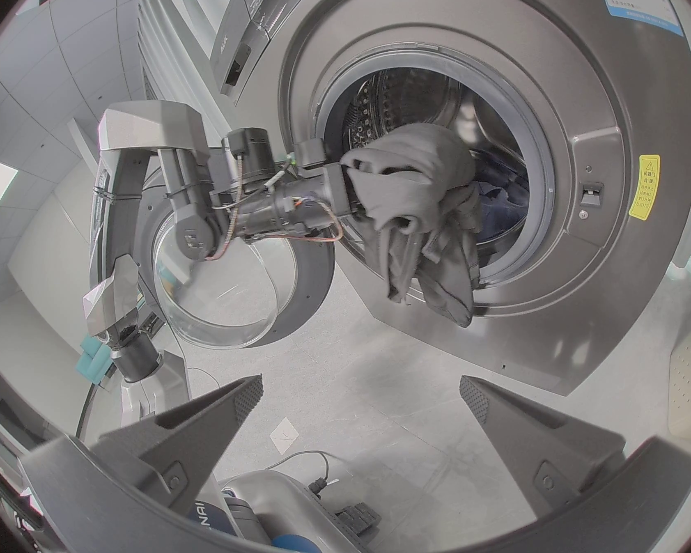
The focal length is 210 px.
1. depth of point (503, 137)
12.0 in
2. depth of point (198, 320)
17.4 in
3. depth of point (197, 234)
8.2 in
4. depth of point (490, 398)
2.7 in
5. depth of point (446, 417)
16.3 in
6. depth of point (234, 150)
7.3 in
